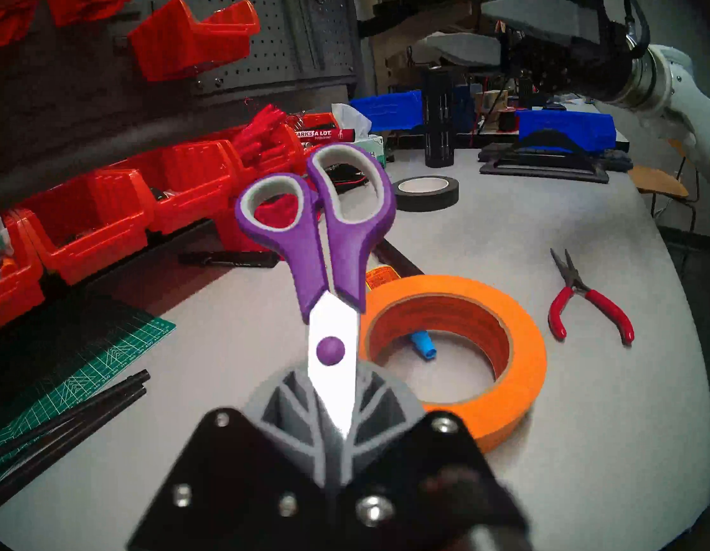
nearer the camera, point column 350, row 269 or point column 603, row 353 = point column 350, row 269
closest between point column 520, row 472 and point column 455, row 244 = point column 520, row 472
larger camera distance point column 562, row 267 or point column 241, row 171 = point column 241, row 171
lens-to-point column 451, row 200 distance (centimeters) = 47.5
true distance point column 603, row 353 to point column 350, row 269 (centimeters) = 21.0
